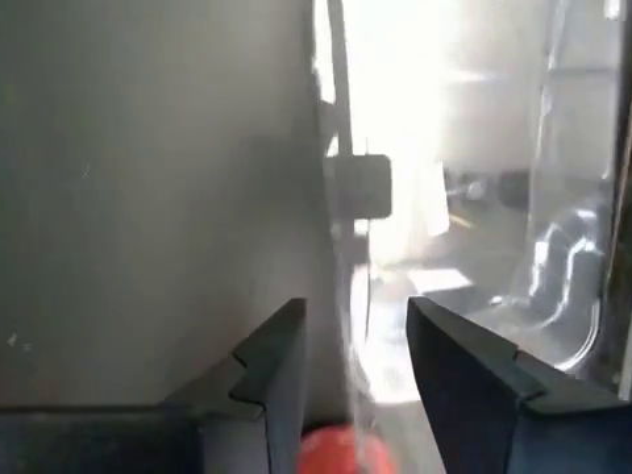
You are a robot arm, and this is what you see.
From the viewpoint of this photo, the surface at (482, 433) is 6.7 cm away.
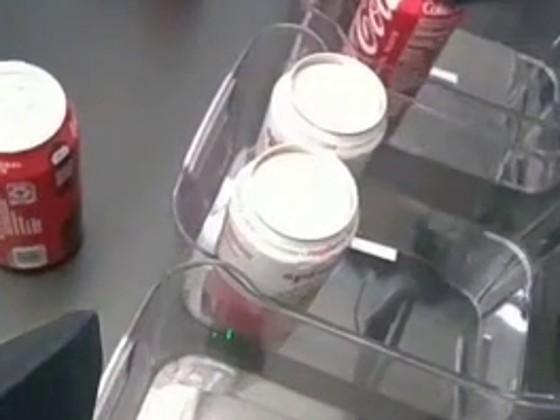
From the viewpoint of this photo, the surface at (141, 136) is 48.6 cm away.
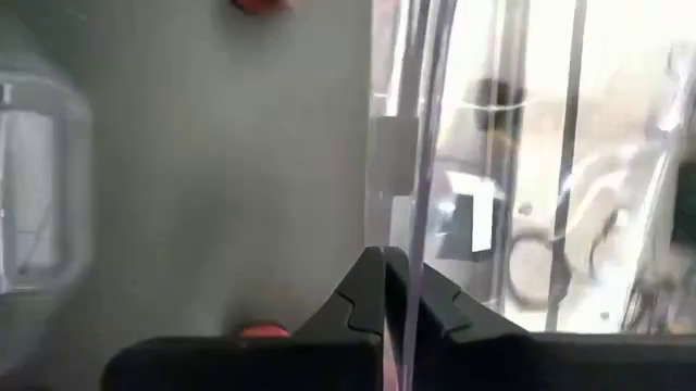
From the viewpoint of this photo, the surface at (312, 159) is 30.4 cm away.
